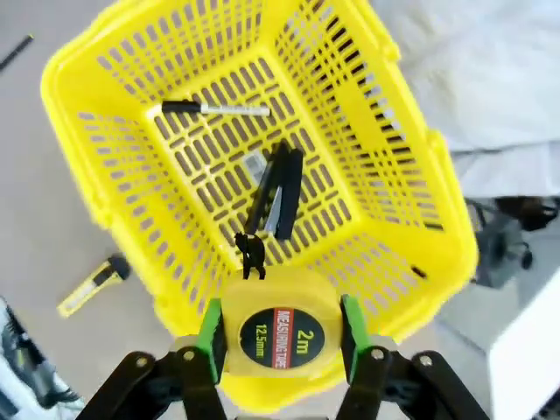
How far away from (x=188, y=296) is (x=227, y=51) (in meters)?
0.277

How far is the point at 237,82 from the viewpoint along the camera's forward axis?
0.379 metres

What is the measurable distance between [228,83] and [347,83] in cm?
16.4

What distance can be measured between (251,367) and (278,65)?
14.19 inches

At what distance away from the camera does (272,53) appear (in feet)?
1.220

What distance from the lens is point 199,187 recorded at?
1.285 ft

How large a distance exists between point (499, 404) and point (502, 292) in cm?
142.5

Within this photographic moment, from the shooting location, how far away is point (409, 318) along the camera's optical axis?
261mm

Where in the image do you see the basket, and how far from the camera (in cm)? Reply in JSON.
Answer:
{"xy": [114, 210], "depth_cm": 20.9}

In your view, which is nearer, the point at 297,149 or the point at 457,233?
the point at 457,233

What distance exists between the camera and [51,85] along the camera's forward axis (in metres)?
0.183

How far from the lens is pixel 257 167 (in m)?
0.399

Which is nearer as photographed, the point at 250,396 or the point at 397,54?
the point at 397,54

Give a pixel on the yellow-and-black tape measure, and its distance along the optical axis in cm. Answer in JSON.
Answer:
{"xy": [280, 333], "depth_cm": 12.7}

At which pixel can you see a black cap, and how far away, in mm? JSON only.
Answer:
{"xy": [181, 107], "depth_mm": 362}

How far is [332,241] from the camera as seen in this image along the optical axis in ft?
1.402

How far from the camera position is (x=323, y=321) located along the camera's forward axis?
0.410ft

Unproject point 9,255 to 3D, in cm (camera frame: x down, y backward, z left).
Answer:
(5.9, -36.0, 41.8)

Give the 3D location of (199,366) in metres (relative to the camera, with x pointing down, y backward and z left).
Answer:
(0.048, -0.093, 0.026)
